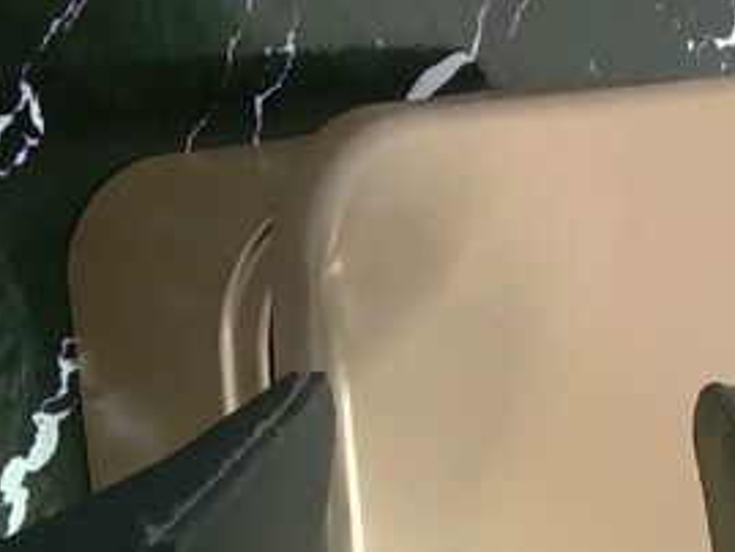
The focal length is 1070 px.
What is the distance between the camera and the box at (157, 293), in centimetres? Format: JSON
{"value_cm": 19.0}
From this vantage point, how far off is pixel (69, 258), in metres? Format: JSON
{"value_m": 0.212}
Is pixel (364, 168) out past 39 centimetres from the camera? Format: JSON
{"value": false}
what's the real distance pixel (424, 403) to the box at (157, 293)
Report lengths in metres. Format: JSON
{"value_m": 0.051}
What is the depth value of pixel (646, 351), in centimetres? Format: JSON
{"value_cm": 20.9}
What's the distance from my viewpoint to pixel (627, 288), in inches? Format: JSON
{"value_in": 7.9}
